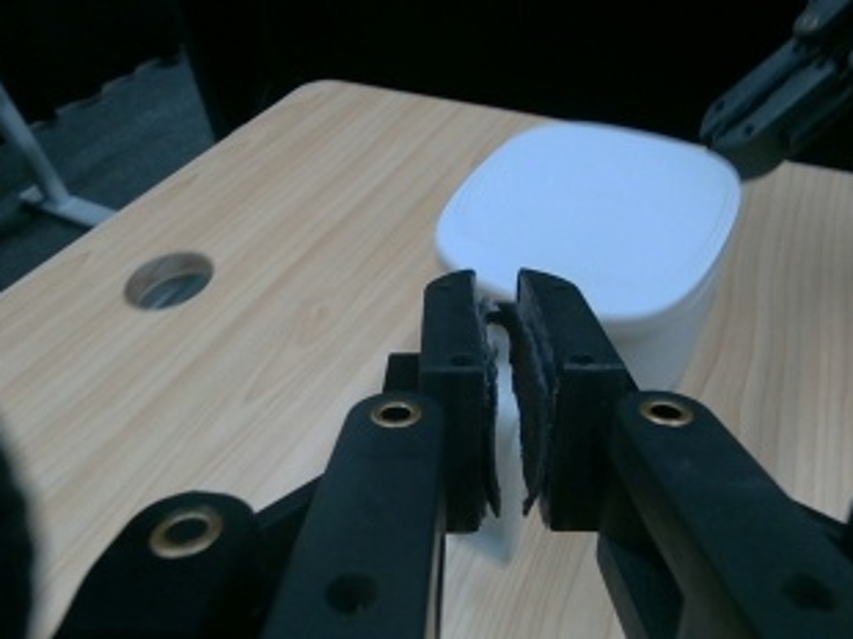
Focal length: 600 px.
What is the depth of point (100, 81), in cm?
197.1
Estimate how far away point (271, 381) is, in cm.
27.3
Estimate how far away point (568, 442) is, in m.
0.080
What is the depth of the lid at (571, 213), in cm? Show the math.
True size ≈ 7.0 cm
Edges: (464, 187), (720, 251)
Size in the image = √((720 − 464)² + (251 − 187)²) = 264 px
Distance = focal length × true size / size in the image = 600 × 7.0 / 264 = 15.9 cm
